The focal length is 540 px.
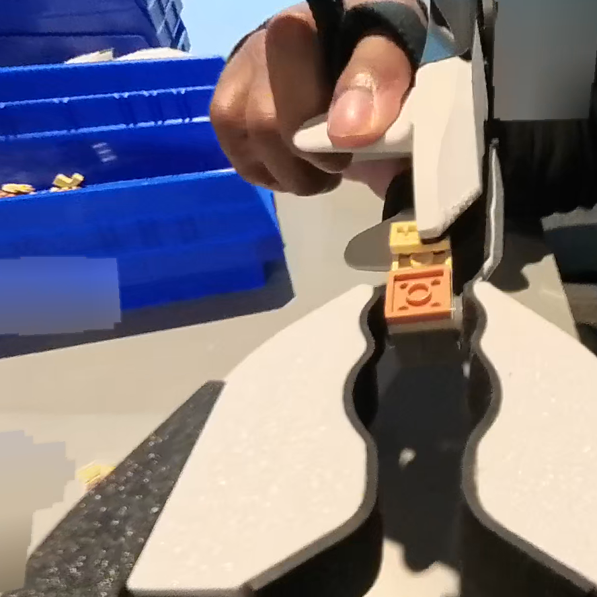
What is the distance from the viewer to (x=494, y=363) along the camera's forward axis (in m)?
0.09

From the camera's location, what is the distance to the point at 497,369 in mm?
90

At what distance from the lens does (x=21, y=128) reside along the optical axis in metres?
0.54

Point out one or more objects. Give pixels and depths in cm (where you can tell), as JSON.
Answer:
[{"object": "blue parts bin", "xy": [23, 248]}, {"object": "orange plate", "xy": [418, 298], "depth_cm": 12.9}]

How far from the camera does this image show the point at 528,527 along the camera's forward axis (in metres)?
0.06

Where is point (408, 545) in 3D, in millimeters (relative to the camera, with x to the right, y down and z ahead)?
(58, 128, 265)

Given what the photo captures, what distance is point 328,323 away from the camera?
0.364ft

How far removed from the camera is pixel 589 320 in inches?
16.00

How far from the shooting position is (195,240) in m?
0.39

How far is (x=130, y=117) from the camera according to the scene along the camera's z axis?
0.54 metres
